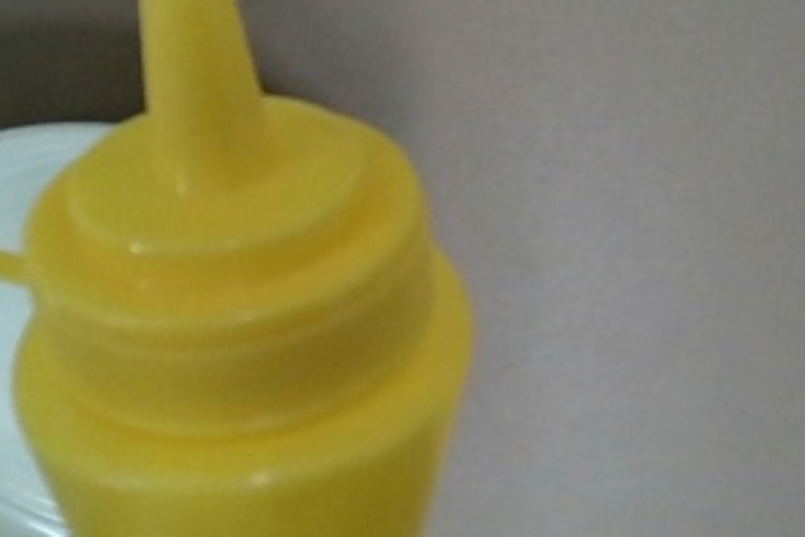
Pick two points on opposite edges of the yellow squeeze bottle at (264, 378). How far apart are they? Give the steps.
Real span ≈ 3.7 cm
Edges: (28, 328), (452, 418)
Span in the image = √((452 − 28)² + (418 − 328)²) = 433 px
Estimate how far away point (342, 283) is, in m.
0.080
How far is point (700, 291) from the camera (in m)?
0.343
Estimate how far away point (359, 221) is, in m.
0.084
